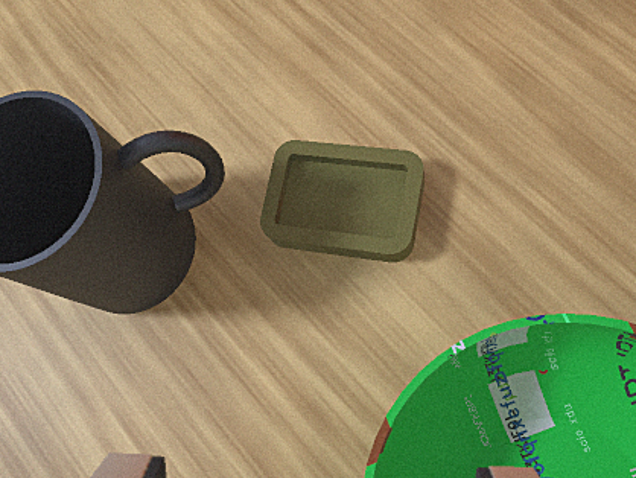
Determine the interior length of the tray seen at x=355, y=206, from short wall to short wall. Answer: 66mm
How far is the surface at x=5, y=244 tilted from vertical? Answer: 0°
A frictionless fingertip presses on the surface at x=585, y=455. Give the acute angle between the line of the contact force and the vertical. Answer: 0°
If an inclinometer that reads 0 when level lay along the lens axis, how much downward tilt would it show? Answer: 68°
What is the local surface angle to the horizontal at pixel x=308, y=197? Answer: 0°
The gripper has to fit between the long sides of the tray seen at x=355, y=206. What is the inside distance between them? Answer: 41mm
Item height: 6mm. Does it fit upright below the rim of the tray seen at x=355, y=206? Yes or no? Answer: Yes
